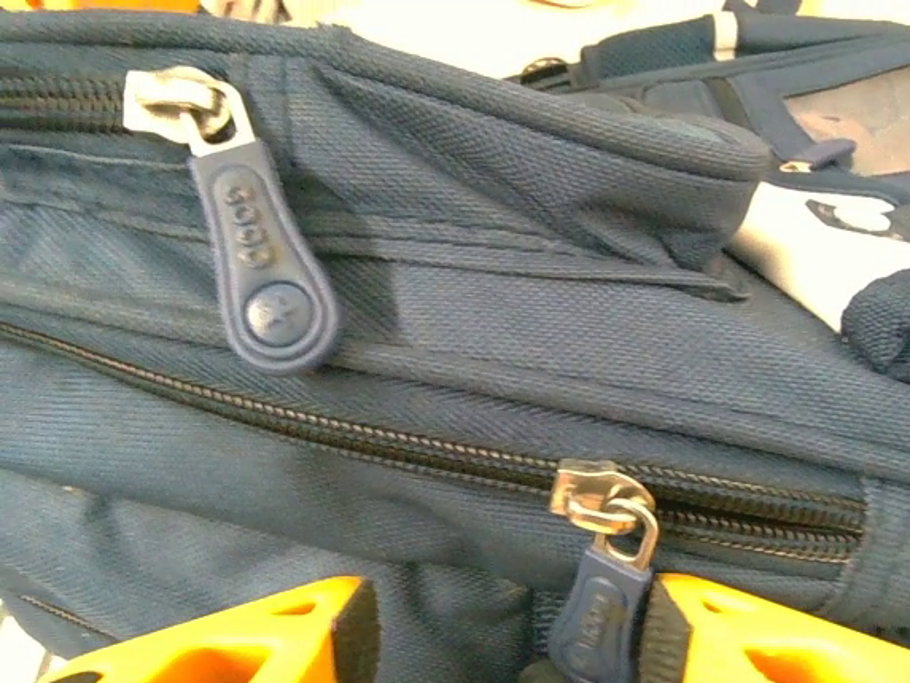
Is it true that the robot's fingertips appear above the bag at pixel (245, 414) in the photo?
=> no
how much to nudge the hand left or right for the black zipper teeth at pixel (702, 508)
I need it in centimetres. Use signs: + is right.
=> 2.7
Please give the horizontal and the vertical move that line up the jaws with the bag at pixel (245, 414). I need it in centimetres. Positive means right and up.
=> -4.0, 2.6
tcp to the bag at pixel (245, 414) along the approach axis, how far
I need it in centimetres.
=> 1.2
